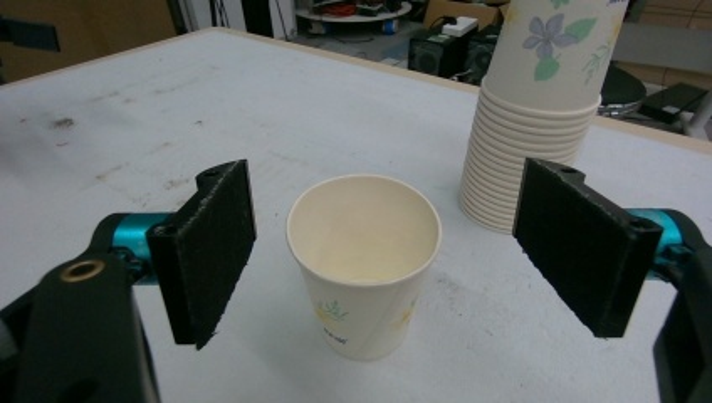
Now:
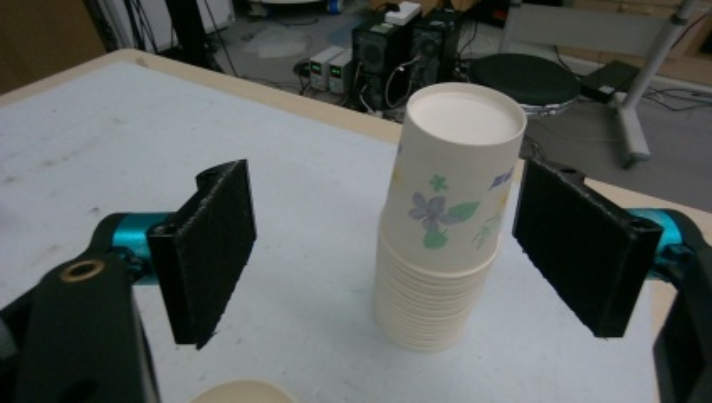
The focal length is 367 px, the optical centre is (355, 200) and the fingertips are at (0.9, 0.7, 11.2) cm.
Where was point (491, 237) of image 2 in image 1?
[598, 74]
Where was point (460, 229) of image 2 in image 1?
[572, 53]
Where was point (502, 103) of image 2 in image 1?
out of view
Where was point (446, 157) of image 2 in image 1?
out of view
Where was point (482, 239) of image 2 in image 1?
[591, 72]
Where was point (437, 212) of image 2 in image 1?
[553, 33]
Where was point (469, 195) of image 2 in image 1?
[587, 11]
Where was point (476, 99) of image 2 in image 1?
out of view
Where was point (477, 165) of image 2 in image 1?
out of view
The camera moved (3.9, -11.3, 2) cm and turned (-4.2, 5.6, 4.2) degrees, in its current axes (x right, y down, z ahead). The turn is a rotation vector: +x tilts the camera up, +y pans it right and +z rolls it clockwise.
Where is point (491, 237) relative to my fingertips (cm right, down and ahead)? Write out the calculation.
In image 1: (598, 74)
Lens distortion: small
Corrected for the turn = (598, 74) rotated by (4.2, -5.6, -4.2) degrees = (545, 35)
Parallax in y = 35 − 237 = -202 px
Pixels from centre = 35 − 200 = -165 px
Depth = (focal length × move down − pixels from centre × move ahead) ÷ parallax = (367 × (-11.3) − (-165) × 2) ÷ (-202) = (-4147.1 − (-330)) ÷ (-202) = -3817.1 ÷ (-202) = 18.9 cm
Right of the camera = (x − centre x) × depth ÷ focal length = (491 − 355) × 18.9 ÷ 367 = 7.0 cm
Down from the camera = (y − centre y) × depth ÷ focal length = (237 − 200) × 18.9 ÷ 367 = 1.9 cm
From the fingertips = (right, down, depth) − fingertips = (7.0, 1.9, 18.9) − (0.9, 0.7, 11.2) = (6.1, 1.2, 7.7) cm
Would closing now pinch that exact spot? no
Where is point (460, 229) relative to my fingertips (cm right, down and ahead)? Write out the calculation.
In image 1: (572, 53)
Lens distortion: small
Corrected for the turn = (572, 53) rotated by (4.2, -5.6, -4.2) degrees = (520, 15)
Parallax in y = 15 − 229 = -214 px
Pixels from centre = 15 − 200 = -185 px
Depth = (focal length × move down − pixels from centre × move ahead) ÷ parallax = (367 × (-11.3) − (-185) × 2) ÷ (-214) = (-4147.1 − (-370)) ÷ (-214) = -3777.1 ÷ (-214) = 17.6 cm
Right of the camera = (x − centre x) × depth ÷ focal length = (460 − 355) × 17.6 ÷ 367 = 5.0 cm
Down from the camera = (y − centre y) × depth ÷ focal length = (229 − 200) × 17.6 ÷ 367 = 1.4 cm
From the fingertips = (right, down, depth) − fingertips = (5.0, 1.4, 17.6) − (0.9, 0.7, 11.2) = (4.1, 0.7, 6.4) cm
Would closing now pinch that exact spot? no
